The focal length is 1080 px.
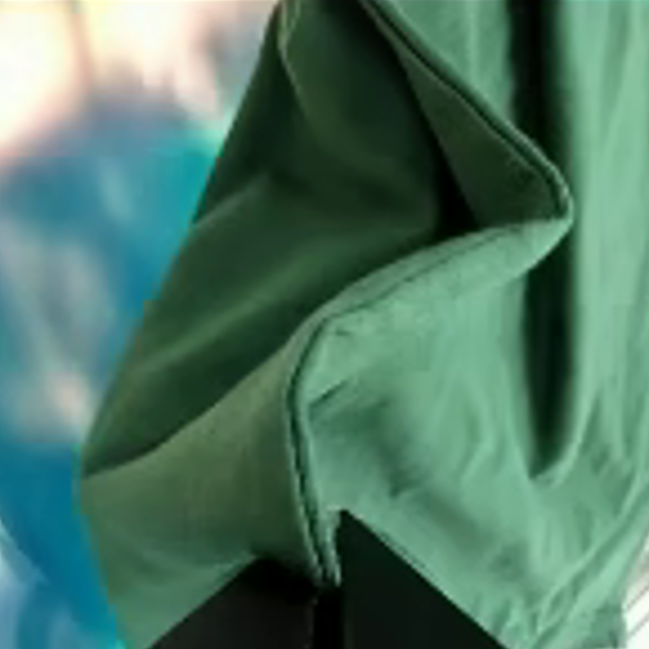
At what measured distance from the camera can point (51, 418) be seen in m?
0.28

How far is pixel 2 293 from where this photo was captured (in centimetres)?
25.2

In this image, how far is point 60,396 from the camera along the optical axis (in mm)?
276

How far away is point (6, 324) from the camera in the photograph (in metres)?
0.26

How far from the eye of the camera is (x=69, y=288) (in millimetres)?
265

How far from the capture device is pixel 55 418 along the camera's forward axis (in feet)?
0.91
